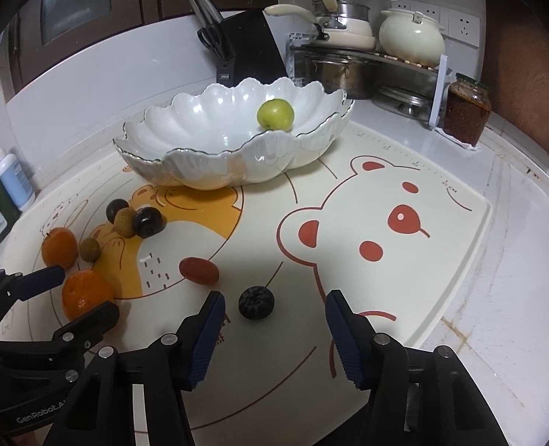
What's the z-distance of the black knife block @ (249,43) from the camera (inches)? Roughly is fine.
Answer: 14 inches
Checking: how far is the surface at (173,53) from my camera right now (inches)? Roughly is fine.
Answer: 15 inches
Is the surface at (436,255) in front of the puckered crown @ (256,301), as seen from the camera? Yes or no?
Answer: no
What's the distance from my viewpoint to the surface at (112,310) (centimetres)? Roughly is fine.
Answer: 11 centimetres
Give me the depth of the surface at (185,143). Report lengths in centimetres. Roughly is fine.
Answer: 30 centimetres
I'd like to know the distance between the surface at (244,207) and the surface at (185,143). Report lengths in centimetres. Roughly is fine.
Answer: 17 centimetres
